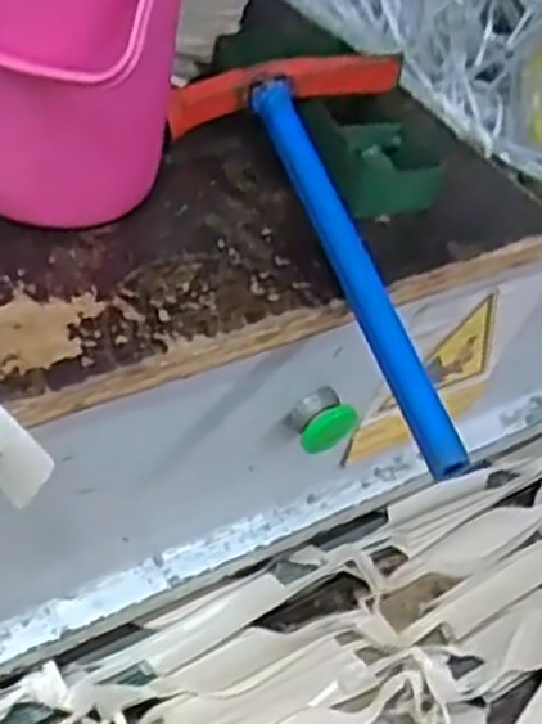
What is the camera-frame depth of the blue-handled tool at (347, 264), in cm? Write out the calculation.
Edge pixels: (363, 56), (438, 481)
Physical size across the view ≈ 23.5 cm
Size in the image = sqrt((438 - 363)^2 + (481 - 56)^2) = 432 px
Focal length ≈ 960 px
Depth = focal length * physical size / size in the image = 960 * 23.5 / 432 = 52.2 cm
